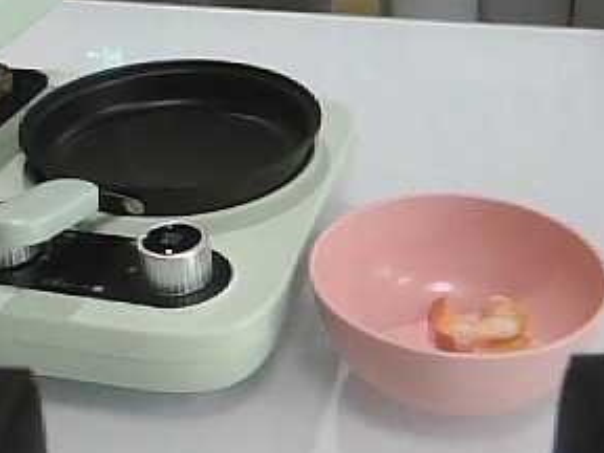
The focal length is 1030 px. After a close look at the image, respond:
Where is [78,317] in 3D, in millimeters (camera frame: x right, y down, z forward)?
(-93, 38, 433)

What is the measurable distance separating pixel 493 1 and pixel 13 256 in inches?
39.14

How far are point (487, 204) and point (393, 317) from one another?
0.074 m

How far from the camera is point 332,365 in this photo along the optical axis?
49.6 cm

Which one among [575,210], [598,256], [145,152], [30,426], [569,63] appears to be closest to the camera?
[30,426]

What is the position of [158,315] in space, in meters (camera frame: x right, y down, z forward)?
(-0.060, 0.037, 0.433)

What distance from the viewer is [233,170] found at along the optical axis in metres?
0.549

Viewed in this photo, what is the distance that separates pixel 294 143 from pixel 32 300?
18.6 cm

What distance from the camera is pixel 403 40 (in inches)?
34.57

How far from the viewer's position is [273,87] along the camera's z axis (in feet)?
1.979

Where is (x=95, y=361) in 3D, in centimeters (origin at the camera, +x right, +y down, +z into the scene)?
(-8.8, 5.7, 44.1)

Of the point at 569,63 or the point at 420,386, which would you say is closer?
the point at 420,386

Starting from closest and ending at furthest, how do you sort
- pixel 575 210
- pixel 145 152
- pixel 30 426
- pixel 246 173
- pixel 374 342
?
pixel 30 426
pixel 374 342
pixel 246 173
pixel 145 152
pixel 575 210

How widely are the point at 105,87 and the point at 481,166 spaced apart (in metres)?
0.248

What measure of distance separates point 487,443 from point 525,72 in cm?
42.8

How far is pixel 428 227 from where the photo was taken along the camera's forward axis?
1.694 feet

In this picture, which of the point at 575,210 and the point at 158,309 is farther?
the point at 575,210

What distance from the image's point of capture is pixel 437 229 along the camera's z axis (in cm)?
51.7

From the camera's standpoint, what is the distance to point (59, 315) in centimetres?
43.4

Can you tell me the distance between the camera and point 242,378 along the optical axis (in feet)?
1.480

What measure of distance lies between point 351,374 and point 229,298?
0.267 ft

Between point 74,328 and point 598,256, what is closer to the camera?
point 74,328

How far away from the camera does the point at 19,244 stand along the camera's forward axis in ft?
1.386
